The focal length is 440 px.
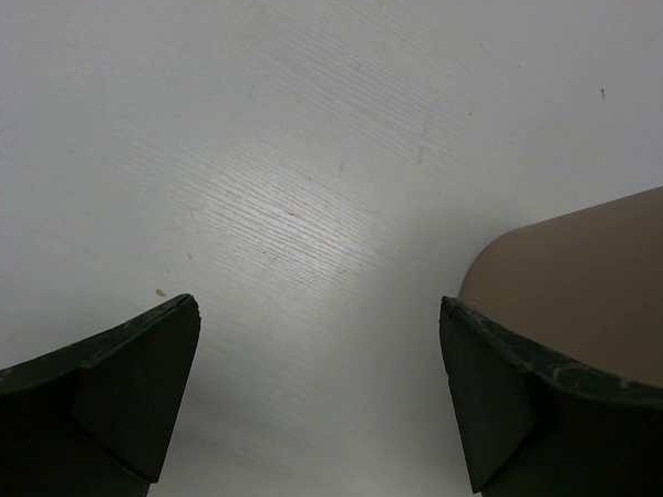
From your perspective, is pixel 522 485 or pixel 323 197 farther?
pixel 323 197

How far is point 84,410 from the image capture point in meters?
0.081

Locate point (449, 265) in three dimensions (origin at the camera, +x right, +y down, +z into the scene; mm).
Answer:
(91, 13, 334)

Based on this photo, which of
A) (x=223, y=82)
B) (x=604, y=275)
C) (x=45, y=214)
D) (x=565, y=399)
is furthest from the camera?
(x=223, y=82)

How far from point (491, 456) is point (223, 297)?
221 millimetres

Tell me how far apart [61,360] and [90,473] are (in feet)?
0.075

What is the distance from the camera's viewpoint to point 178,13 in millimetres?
300

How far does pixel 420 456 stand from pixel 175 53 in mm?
334

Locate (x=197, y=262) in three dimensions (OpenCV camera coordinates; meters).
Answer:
(-0.089, 0.010, 0.288)

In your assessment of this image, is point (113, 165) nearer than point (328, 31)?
Yes

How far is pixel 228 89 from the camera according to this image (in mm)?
304

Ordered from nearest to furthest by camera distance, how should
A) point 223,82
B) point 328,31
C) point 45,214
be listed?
1. point 45,214
2. point 223,82
3. point 328,31

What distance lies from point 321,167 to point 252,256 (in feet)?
0.265

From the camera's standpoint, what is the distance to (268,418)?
0.951 ft

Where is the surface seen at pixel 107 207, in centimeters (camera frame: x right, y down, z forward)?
(-14.3, -2.6, 27.7)

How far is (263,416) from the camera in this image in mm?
289

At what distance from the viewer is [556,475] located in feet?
0.235

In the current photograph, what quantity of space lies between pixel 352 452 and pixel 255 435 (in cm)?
7.0

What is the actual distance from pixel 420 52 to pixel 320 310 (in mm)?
217

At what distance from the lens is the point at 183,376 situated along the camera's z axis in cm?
13.5

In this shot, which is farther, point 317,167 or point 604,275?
point 317,167

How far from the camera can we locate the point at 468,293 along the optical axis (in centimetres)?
32.0

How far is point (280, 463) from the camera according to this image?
28.9 cm
